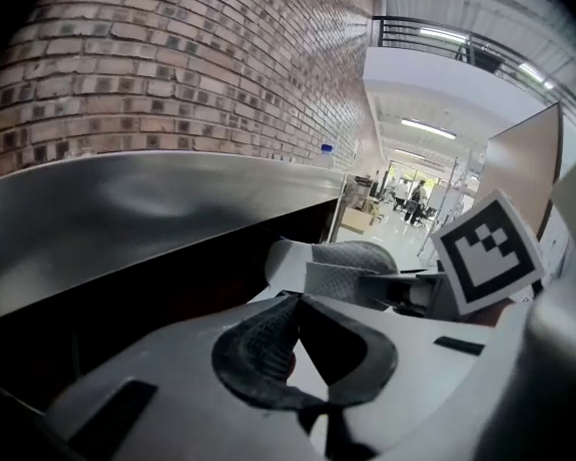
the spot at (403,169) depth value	4.19 metres.
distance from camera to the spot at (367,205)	3.38 metres.
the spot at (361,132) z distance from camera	2.19 metres.
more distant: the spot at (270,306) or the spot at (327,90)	The spot at (327,90).
